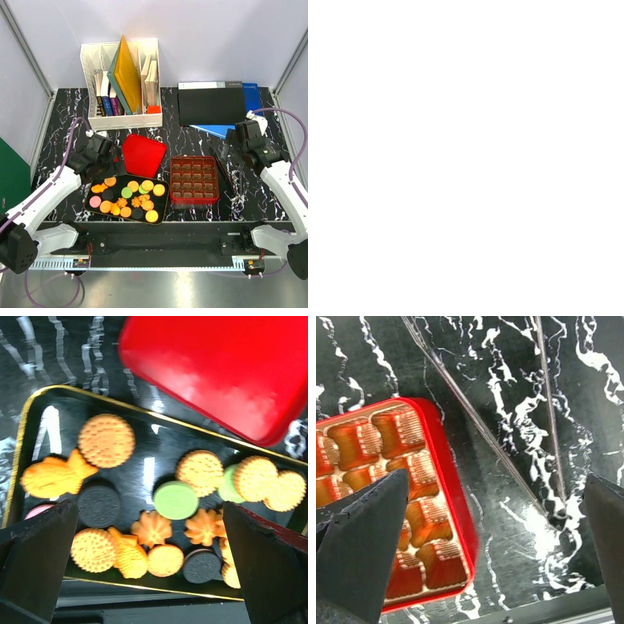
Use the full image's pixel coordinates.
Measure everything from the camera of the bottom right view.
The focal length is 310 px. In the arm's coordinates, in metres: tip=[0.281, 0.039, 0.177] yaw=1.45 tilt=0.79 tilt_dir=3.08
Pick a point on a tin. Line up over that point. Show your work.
Tin: pixel (344, 484)
Where the gripper would land: (505, 444)
Error right in the picture ≈ -0.166 m
Error up in the picture ≈ -0.039 m
Picture right, in the arm's axes = (cos(yaw), sin(yaw)) = (cos(1.45), sin(1.45)) = (0.121, 0.993)
Picture up, in the arm's axes = (-sin(yaw), cos(yaw)) = (-0.993, 0.121)
Move = error right × picture right + error up × picture up = -0.166 × (0.121, 0.993) + (-0.039) × (-0.993, 0.121) = (0.019, -0.170) m
Target = tip + move = (0.281, 0.039) + (0.019, -0.170) = (0.300, -0.131) m
Distance to move = √(0.019² + (-0.170)²) = 0.171 m
Lined up to begin with (within 0.02 m)? 0.171 ≥ 0.02, so no
